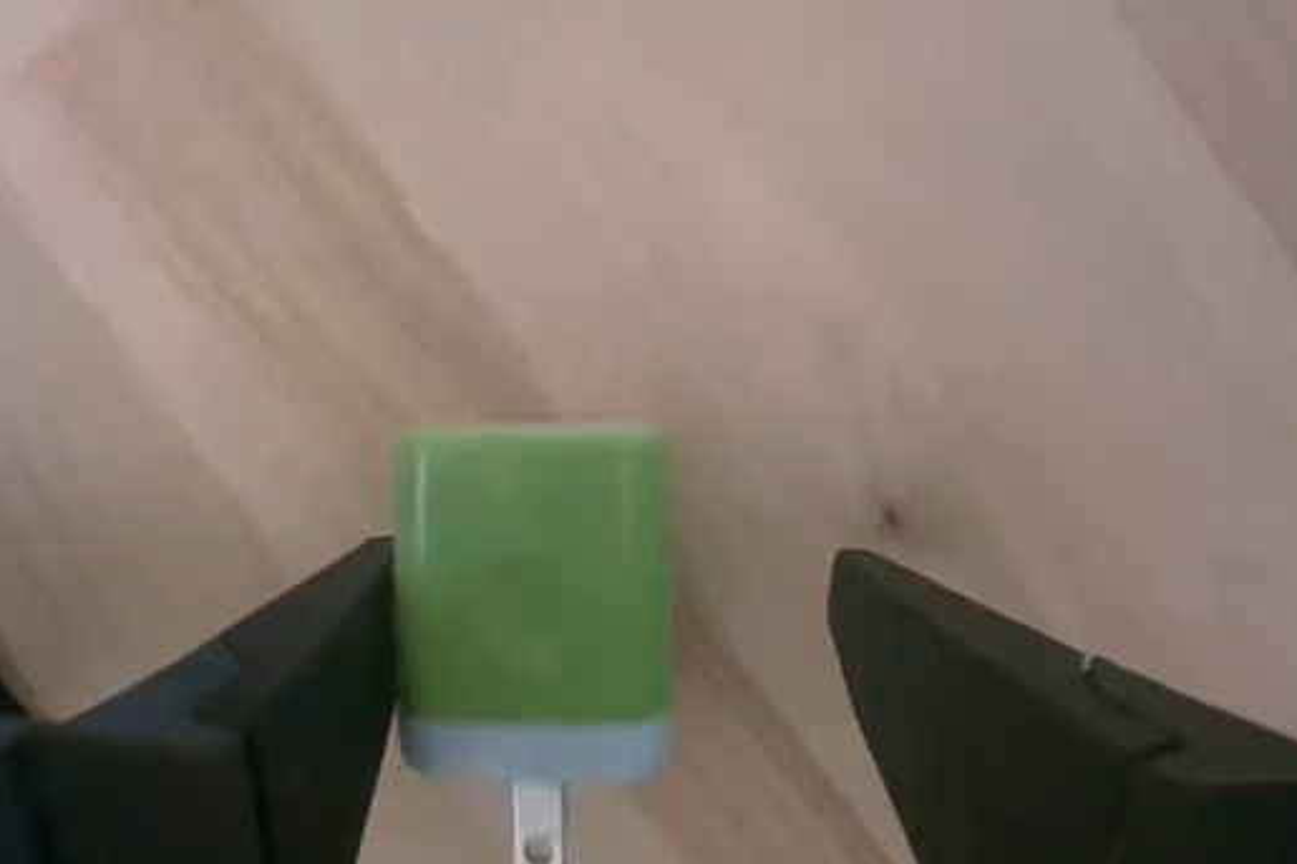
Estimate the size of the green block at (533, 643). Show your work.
Physical size ≈ 4.9 cm
Endpoints: (533, 424), (533, 852)
Size in the image = 852 - 424 = 428 px
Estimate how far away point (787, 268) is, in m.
0.110
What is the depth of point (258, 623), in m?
0.074
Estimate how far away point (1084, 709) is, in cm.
6.6
